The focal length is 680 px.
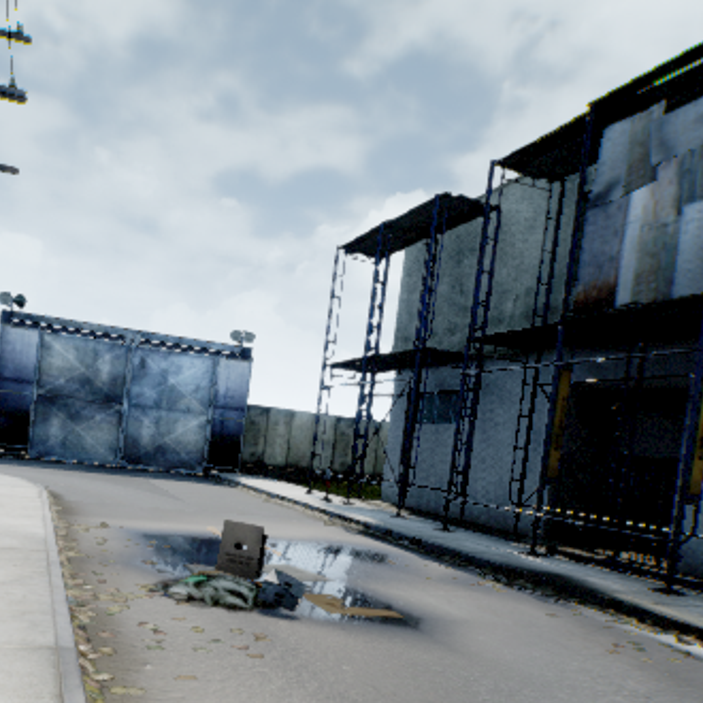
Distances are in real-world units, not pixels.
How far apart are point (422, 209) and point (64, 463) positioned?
17318mm

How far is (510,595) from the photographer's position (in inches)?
405

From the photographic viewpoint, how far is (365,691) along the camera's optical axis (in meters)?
5.06

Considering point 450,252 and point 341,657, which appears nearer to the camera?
point 341,657

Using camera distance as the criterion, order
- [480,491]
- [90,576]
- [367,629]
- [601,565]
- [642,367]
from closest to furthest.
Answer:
[367,629], [90,576], [601,565], [642,367], [480,491]

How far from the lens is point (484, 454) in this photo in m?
20.8

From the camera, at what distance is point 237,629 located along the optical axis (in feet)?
20.1

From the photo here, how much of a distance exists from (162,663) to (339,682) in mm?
1420

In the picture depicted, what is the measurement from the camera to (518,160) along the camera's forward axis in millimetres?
18011

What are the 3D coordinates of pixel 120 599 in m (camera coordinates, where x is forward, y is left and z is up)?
(6.52, 2.41, -2.59)

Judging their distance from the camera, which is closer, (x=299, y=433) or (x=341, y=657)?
(x=341, y=657)

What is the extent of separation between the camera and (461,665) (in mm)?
6187

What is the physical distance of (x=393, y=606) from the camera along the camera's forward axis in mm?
8315

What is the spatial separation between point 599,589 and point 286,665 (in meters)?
7.04

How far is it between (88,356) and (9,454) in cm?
567

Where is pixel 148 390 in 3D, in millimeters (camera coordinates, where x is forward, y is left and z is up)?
(30599, 9489, -1867)

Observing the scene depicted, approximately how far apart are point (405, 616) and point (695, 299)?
24.6 feet

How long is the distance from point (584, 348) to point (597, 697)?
1320cm

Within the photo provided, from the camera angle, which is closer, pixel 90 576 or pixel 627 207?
pixel 90 576

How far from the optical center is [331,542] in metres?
13.5

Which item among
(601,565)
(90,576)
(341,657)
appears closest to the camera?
(341,657)

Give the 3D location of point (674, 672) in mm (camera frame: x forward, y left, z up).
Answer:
(7195, -3223, -3307)

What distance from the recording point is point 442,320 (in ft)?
78.6
